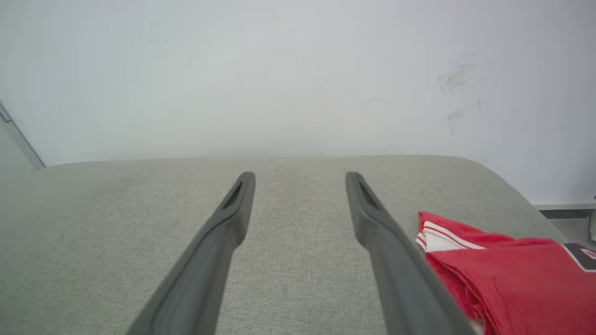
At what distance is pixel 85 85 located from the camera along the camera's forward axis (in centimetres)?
63.7

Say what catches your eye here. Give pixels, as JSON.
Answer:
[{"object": "pale skirting strip", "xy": [563, 205]}, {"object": "smooth grey floor", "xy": [575, 228]}]

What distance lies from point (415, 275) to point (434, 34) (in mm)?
612

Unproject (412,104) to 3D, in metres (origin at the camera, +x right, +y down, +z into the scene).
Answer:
(0.297, -0.157, 0.581)

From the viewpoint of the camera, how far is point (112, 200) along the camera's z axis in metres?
0.38

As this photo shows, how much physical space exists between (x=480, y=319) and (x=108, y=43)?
2.858ft

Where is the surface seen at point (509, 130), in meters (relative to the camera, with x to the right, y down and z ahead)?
(0.573, -0.092, 0.590)

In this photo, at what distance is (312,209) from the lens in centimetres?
32.6

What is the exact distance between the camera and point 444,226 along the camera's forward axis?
0.878 feet

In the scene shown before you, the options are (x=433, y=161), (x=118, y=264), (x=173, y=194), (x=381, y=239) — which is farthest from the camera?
(x=433, y=161)

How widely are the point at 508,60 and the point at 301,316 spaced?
0.69m

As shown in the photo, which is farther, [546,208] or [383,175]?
[546,208]

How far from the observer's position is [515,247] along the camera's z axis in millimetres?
231

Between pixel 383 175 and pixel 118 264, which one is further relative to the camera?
pixel 383 175

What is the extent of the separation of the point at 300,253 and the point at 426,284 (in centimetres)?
21.9

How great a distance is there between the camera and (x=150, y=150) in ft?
2.39

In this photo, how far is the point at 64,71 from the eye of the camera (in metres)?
0.62

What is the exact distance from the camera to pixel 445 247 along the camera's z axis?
0.24m
